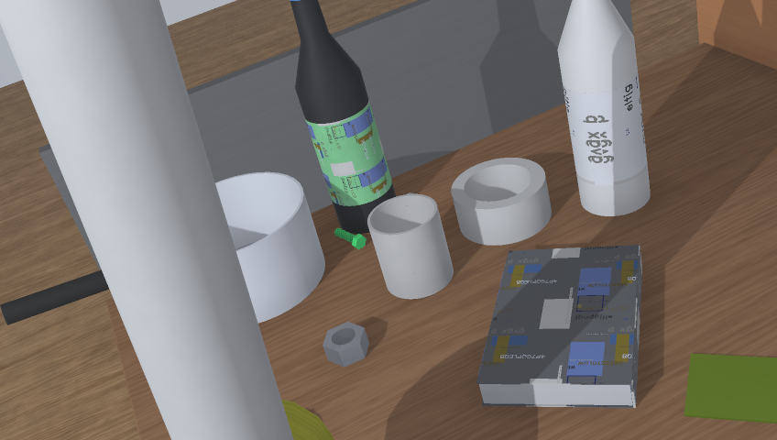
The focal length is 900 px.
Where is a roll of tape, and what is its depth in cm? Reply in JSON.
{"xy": [505, 214], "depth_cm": 95.8}
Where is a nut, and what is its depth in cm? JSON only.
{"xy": [345, 344], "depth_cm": 87.1}
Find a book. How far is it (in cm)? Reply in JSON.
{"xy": [565, 329], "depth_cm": 80.1}
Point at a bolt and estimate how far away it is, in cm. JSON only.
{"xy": [351, 237], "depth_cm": 104.5}
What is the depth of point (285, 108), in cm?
128.3
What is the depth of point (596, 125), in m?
0.917
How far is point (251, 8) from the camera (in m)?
5.006
